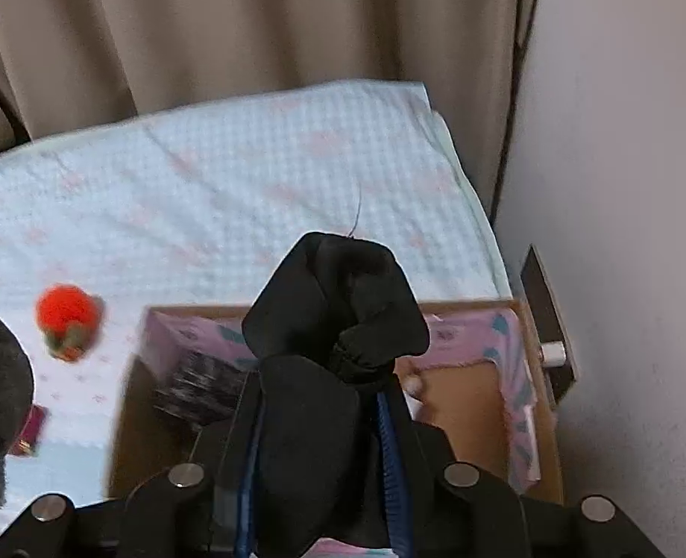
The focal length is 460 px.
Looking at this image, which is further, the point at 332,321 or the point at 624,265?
the point at 624,265

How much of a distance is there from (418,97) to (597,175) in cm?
30.8

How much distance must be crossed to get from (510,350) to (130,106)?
890mm

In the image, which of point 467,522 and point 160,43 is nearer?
point 467,522

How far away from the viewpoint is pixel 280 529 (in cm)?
9.4

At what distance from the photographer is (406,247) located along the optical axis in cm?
52.4

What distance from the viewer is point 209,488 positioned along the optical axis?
76 mm

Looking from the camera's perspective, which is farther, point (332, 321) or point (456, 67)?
point (456, 67)

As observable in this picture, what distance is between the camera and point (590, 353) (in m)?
0.592

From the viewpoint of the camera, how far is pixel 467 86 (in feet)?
2.633

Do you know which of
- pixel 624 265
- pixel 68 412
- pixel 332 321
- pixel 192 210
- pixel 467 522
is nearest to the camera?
pixel 467 522

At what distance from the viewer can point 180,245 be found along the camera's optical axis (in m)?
0.557

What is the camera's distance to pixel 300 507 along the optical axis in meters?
0.096

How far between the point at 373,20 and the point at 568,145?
39.5cm

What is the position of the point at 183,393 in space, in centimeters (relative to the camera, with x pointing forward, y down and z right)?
(36.0, 9.7, -13.4)

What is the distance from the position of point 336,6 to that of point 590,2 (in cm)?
41.6

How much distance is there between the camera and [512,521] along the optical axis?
0.218ft

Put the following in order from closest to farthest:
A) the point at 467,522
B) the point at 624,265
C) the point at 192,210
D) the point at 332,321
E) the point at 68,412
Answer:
the point at 467,522 → the point at 332,321 → the point at 68,412 → the point at 624,265 → the point at 192,210

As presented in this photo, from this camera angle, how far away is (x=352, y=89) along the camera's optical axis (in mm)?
674

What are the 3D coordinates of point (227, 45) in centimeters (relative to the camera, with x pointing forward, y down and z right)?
(71.3, -41.3, -19.9)

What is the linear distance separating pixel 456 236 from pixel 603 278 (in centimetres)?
22.7

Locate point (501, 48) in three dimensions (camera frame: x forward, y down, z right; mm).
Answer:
(675, -392, 277)

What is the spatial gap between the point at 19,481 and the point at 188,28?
2.456 ft
